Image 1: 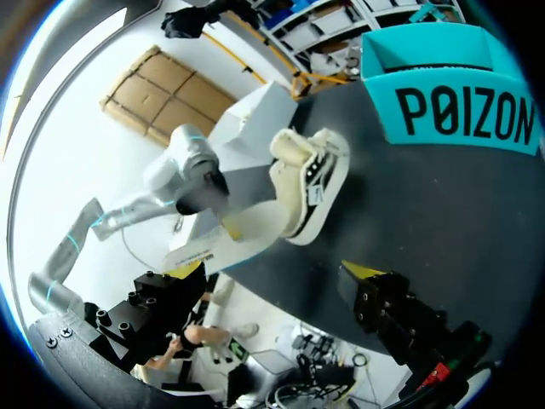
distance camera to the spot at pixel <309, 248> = 33 cm.
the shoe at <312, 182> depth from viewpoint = 30 cm.
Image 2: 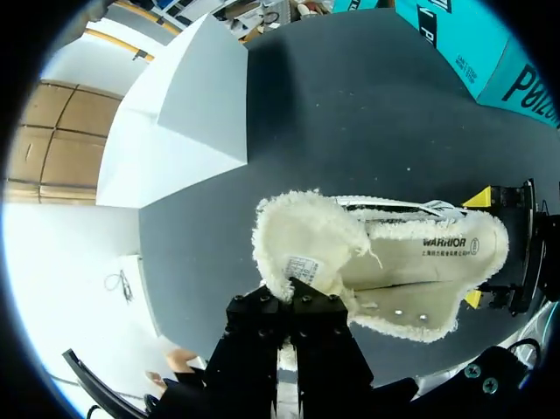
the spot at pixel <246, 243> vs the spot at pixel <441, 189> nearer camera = The spot at pixel <441, 189>.
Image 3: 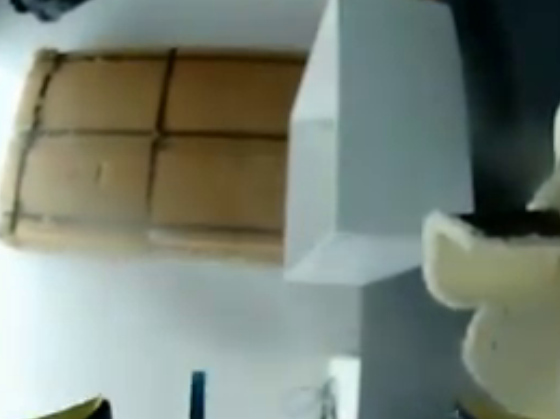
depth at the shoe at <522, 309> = 21 cm.
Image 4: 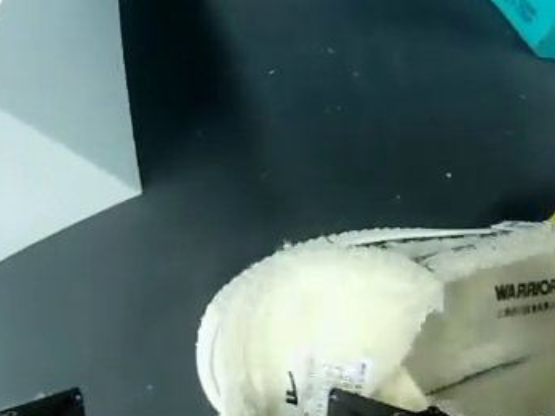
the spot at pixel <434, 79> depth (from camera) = 23 cm.
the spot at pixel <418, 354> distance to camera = 17 cm.
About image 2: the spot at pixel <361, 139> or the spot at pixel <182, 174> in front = The spot at pixel <361, 139>.
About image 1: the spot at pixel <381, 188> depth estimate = 28 cm.
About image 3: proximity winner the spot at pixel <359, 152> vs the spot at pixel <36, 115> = The spot at pixel <359, 152>.
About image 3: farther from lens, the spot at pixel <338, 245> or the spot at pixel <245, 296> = The spot at pixel <245, 296>.
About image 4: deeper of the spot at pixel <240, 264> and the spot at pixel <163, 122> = The spot at pixel <163, 122>.
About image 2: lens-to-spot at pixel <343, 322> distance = 7 cm.
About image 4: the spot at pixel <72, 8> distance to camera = 19 cm.
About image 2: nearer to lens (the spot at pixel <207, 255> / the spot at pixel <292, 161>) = The spot at pixel <292, 161>.
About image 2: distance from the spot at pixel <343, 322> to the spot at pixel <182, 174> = 27 cm.
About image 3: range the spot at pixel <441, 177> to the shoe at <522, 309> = 23 cm.
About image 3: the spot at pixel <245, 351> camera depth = 153 cm.
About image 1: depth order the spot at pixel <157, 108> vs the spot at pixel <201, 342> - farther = The spot at pixel <157, 108>.
